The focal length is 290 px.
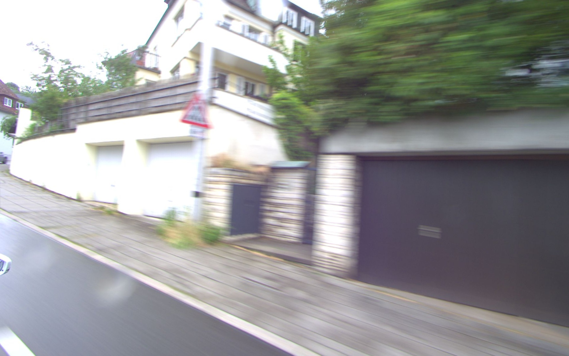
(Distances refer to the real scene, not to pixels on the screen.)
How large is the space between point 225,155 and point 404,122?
4.17 metres

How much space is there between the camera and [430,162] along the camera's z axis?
475 centimetres

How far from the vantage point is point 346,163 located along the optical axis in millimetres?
5070

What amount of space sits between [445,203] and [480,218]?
506mm

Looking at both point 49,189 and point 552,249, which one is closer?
point 552,249

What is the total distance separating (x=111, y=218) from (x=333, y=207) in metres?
6.17

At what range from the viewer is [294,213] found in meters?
7.25

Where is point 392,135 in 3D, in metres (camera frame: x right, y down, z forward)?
(1.72, -0.78, 4.70)

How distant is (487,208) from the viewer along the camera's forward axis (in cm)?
433

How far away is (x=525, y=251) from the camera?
4069 mm

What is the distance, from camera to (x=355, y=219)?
5350 mm

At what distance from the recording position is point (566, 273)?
3.83m

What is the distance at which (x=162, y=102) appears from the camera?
844 cm

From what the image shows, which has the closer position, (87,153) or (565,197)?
(565,197)

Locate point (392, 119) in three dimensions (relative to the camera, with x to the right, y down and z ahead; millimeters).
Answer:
(1612, -966, 4425)

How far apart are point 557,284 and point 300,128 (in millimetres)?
7653

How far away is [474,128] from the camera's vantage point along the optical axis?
162 inches

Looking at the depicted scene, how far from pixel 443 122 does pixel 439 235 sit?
1700 millimetres

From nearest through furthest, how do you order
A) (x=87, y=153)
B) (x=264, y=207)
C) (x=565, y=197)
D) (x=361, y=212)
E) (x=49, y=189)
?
(x=565, y=197), (x=361, y=212), (x=264, y=207), (x=87, y=153), (x=49, y=189)

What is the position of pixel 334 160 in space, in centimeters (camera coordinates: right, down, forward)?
(86, -43, 522)

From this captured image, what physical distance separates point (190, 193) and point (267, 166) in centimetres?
218

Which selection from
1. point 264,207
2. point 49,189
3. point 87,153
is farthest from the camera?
point 49,189

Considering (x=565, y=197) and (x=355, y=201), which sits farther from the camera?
(x=355, y=201)
